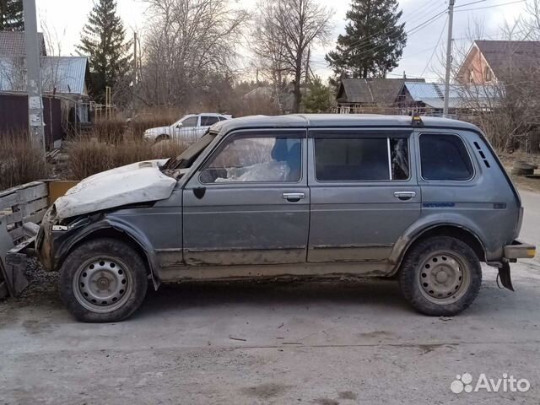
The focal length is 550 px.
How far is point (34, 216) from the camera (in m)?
7.031
